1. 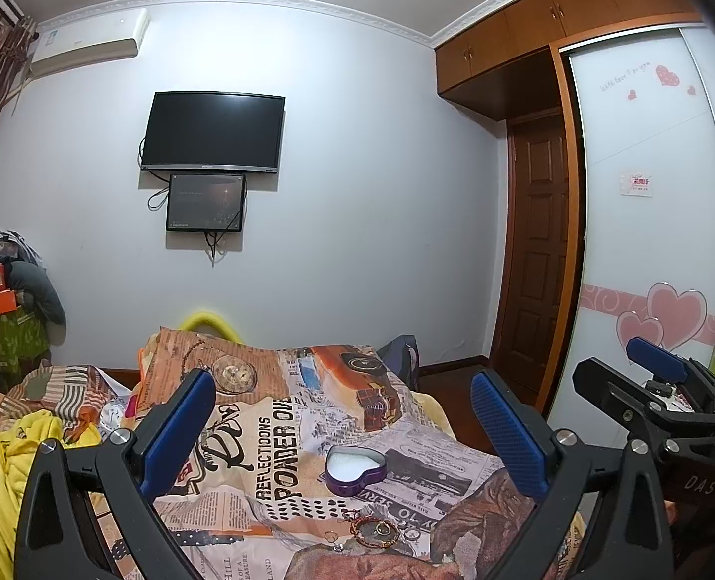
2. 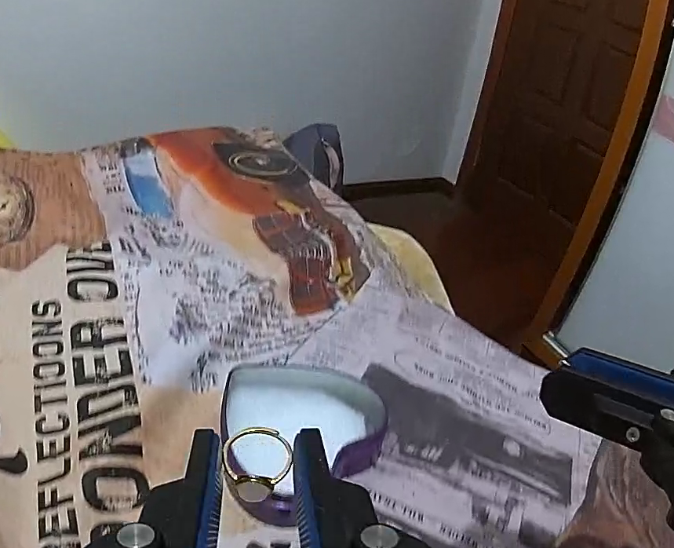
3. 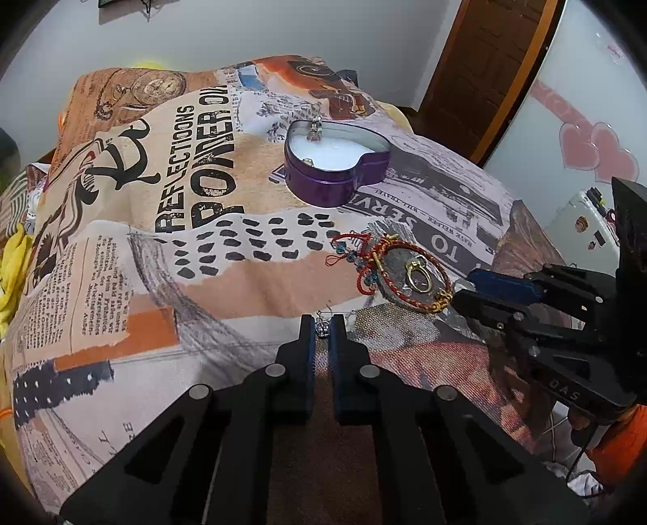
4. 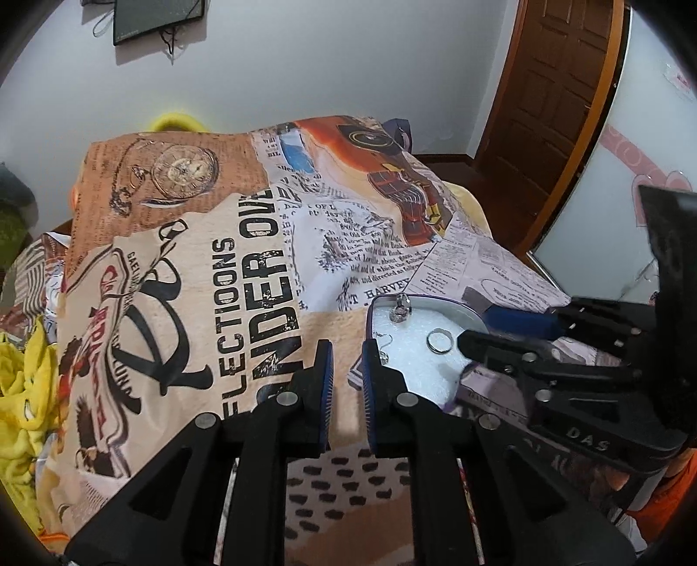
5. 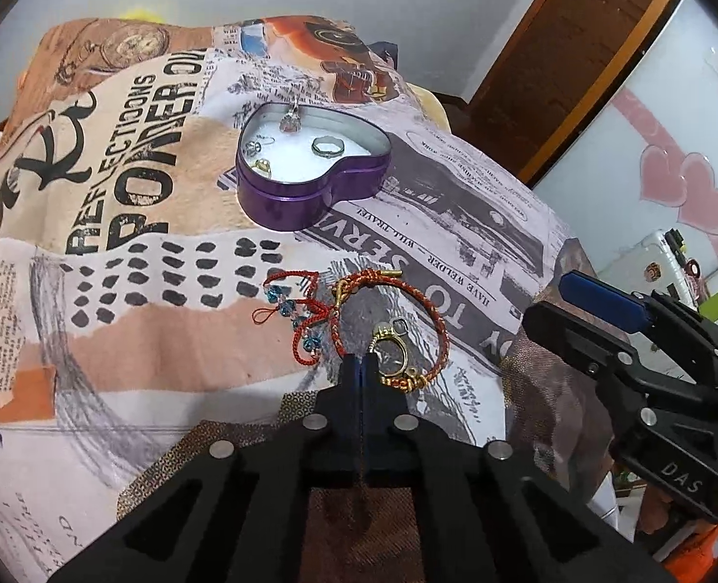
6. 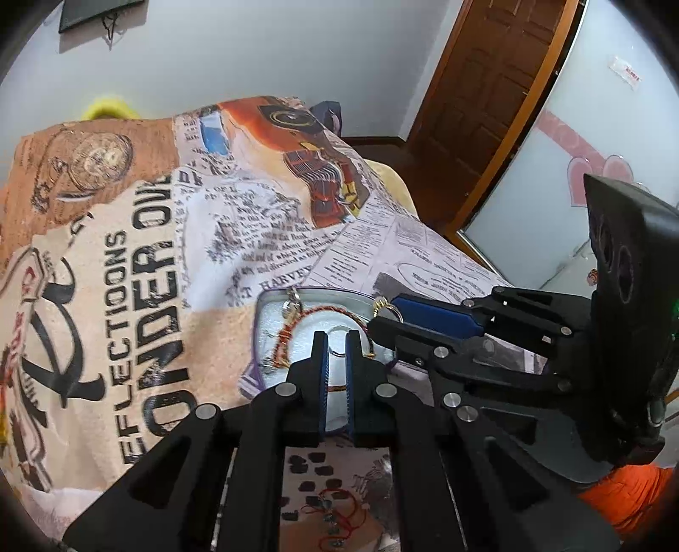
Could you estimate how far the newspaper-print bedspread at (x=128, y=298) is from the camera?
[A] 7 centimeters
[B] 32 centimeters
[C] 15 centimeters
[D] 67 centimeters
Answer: [C]
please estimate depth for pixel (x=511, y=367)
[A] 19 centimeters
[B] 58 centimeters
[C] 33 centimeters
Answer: [A]
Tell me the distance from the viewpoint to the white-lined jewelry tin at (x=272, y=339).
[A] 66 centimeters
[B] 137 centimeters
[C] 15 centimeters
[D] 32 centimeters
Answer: [C]
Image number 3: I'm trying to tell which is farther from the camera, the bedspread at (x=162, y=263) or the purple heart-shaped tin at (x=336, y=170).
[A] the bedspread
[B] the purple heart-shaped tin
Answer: [B]
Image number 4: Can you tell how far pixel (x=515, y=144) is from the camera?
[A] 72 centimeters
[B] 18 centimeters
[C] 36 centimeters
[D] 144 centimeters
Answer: [D]
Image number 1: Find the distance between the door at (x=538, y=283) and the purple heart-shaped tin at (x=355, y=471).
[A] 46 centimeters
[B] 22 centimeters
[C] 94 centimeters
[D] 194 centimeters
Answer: [D]
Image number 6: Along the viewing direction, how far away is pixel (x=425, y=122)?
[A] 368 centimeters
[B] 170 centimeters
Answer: [B]
